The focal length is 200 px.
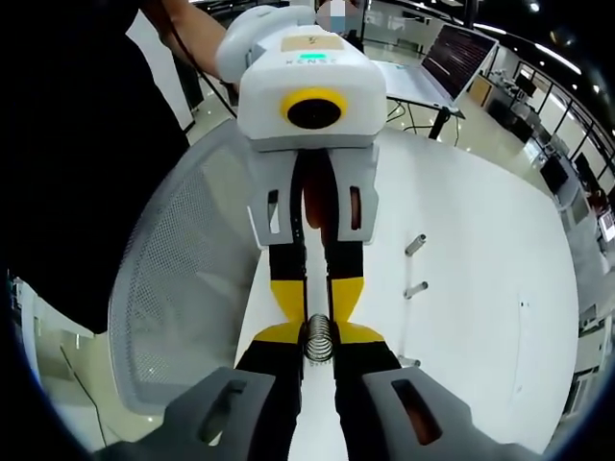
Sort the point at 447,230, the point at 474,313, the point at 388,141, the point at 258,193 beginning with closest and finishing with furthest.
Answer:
the point at 258,193 < the point at 474,313 < the point at 447,230 < the point at 388,141

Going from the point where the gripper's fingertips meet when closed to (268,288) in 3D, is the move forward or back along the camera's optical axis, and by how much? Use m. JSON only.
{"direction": "forward", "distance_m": 0.175}

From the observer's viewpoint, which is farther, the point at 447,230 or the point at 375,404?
the point at 447,230

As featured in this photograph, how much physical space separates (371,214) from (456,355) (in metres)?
0.32

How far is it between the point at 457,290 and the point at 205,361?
1.474 ft

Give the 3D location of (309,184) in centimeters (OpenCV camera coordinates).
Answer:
(-0.4, -3.6, 14.4)

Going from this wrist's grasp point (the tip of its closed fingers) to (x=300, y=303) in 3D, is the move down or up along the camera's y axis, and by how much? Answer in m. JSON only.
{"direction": "up", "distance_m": 0.019}

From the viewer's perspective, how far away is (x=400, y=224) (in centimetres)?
35.8

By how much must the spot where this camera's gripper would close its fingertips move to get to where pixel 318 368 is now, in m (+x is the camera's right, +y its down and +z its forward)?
(0.000, 0.127, 0.118)

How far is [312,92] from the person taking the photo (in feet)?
0.20

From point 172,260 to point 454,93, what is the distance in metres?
0.67

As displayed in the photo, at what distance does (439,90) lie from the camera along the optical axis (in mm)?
375

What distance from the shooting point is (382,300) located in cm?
29.2

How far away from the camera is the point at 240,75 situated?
0.07m

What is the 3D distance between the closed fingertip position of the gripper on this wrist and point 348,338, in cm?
4.0

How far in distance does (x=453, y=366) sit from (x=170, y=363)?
1.424 ft

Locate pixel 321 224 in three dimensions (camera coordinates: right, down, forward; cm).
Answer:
(0.4, -0.8, 15.3)

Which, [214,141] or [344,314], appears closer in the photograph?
[344,314]

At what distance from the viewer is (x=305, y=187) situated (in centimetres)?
14.5

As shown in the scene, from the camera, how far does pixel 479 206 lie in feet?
1.27

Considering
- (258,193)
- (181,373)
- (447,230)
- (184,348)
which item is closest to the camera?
(258,193)

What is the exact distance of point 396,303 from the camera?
29.0cm

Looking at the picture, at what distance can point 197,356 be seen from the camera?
0.23 m

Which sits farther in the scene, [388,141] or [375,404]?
[388,141]

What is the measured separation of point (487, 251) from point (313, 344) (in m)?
0.44

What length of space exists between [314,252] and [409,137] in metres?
0.45

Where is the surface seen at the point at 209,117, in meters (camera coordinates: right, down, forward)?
(-1.305, -1.452, 1.964)
